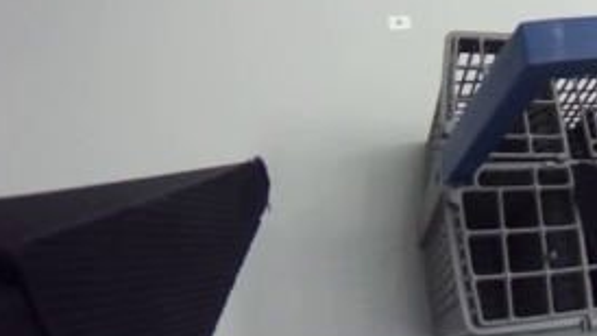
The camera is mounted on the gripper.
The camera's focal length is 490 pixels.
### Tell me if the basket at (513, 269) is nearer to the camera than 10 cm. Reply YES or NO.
NO.

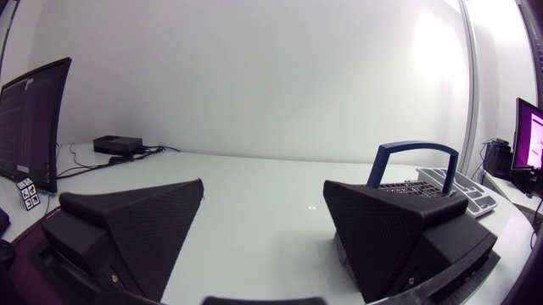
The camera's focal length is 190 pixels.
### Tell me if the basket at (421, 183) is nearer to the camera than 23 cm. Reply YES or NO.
NO.

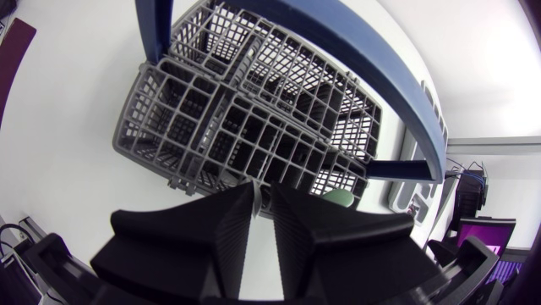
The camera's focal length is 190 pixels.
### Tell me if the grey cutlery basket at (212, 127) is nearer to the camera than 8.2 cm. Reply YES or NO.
NO.

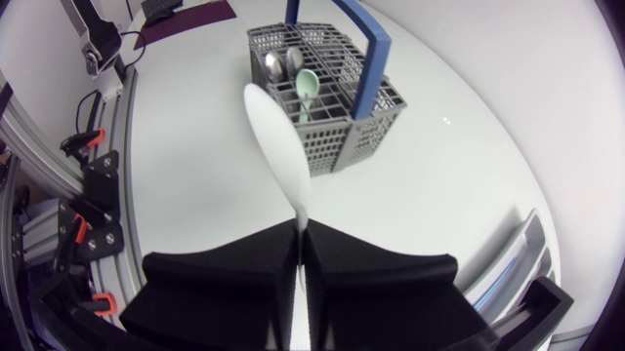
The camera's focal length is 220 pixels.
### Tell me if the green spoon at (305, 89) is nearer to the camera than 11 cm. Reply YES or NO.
NO.

